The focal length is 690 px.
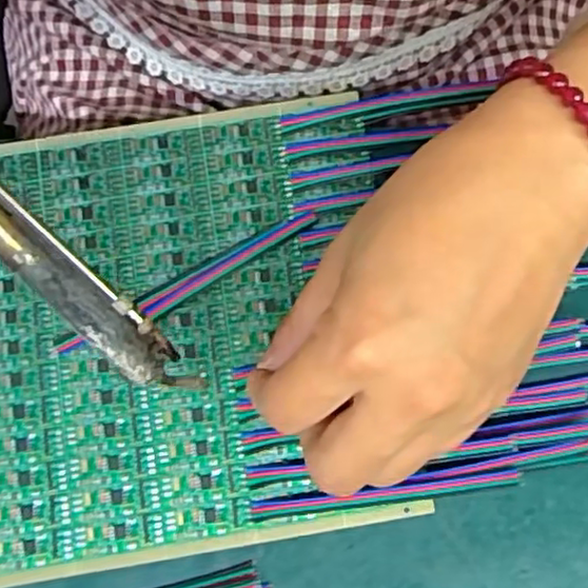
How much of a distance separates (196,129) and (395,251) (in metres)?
0.125

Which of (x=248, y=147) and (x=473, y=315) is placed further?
(x=248, y=147)

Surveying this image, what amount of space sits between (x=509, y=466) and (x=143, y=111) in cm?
26.5

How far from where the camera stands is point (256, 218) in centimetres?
27.2

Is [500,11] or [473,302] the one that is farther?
[500,11]

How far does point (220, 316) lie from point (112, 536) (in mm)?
88

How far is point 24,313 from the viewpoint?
27.2cm

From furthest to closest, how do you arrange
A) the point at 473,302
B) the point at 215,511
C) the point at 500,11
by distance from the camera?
the point at 500,11 → the point at 215,511 → the point at 473,302

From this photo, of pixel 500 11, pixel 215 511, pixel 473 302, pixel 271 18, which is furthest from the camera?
pixel 500 11

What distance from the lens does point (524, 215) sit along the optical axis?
19.2cm

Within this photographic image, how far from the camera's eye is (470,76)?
14.76 inches

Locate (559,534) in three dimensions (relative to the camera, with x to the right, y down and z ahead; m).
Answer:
(0.096, 0.088, 0.248)

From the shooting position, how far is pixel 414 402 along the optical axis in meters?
0.189

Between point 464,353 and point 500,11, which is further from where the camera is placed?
point 500,11

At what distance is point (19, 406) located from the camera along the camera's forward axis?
266 mm

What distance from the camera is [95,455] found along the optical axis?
0.262 meters

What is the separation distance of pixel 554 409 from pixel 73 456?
18.0 cm

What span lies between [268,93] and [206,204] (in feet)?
0.403

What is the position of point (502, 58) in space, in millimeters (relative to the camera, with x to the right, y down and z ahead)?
(117, -132, 375)

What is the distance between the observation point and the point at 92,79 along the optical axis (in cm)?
39.3

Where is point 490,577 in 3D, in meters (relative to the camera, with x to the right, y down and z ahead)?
(0.071, 0.102, 0.247)

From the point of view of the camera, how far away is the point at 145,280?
0.888 feet

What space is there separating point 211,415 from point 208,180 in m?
0.092
